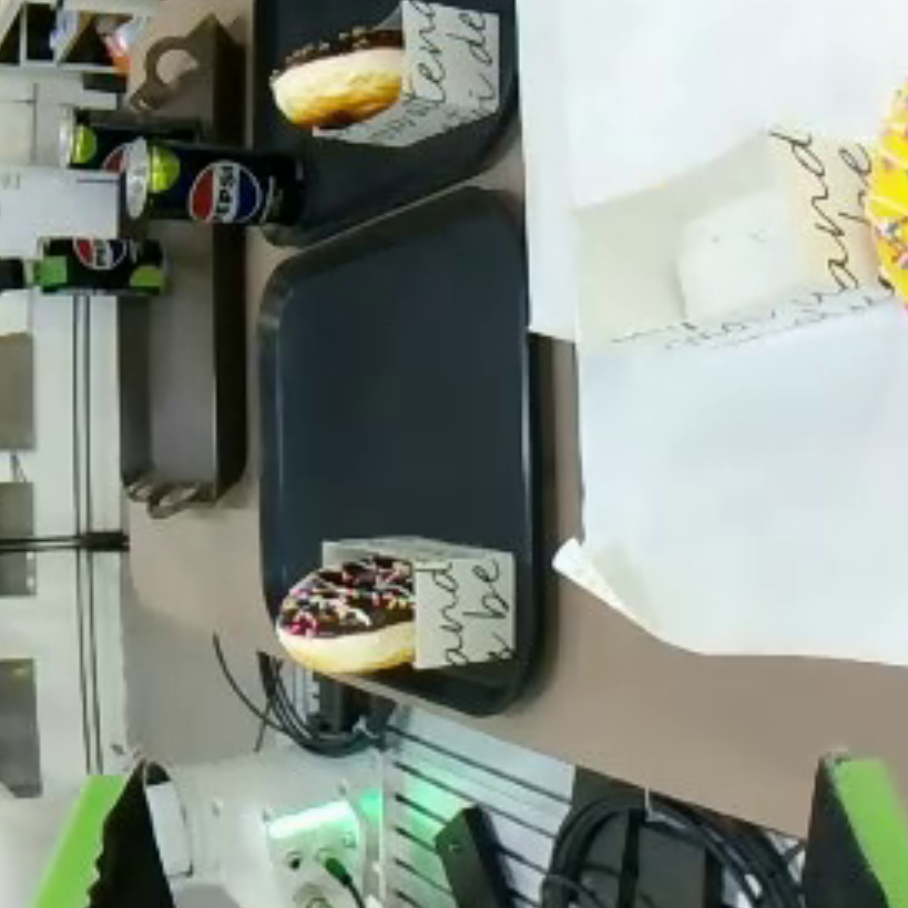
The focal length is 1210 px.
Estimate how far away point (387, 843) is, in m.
1.02
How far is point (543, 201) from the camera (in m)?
0.48
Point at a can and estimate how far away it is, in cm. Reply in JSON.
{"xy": [167, 177], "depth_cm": 72.5}
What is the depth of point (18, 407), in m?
3.89
